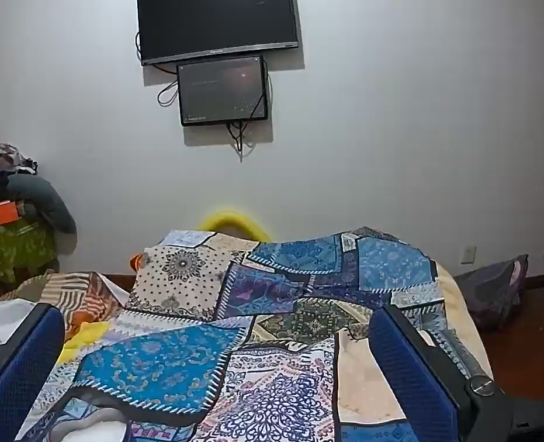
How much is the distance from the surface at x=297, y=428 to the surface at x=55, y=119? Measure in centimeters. Around 192 cm.
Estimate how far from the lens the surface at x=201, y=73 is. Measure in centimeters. Close to 149 cm.
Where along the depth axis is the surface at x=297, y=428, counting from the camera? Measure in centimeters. I'd estimate 34 cm.
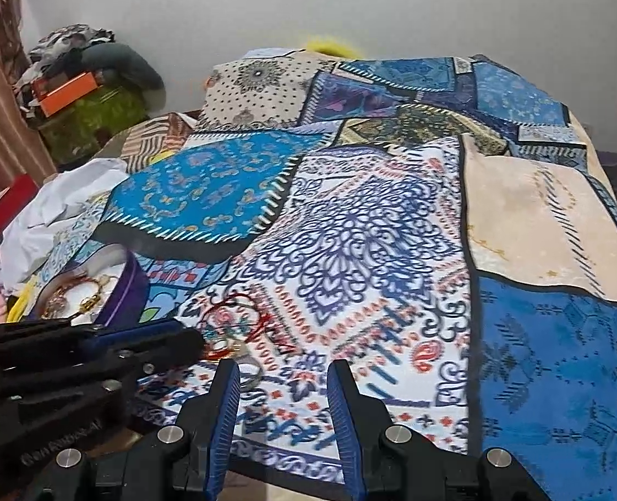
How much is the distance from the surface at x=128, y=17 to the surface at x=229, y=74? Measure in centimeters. Around 129 cm.
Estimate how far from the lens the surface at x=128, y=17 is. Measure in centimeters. Close to 127 cm.
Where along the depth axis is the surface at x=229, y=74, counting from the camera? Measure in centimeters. I'd estimate 64 cm.
